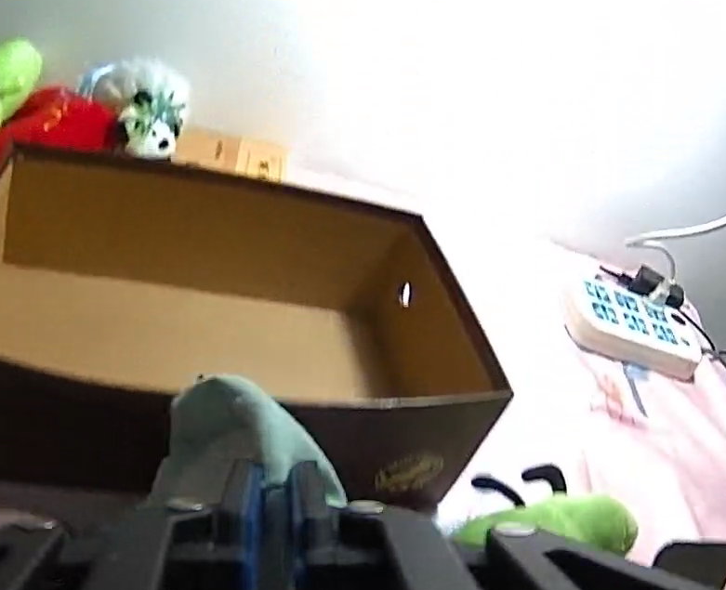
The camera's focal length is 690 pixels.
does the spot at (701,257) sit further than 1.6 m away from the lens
no
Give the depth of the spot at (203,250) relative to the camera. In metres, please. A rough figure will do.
0.53
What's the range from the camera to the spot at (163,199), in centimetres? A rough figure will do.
49
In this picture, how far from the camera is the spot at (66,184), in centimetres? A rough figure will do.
46
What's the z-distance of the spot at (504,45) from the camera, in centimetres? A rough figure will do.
72
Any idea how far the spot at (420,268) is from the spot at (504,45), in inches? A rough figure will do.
13
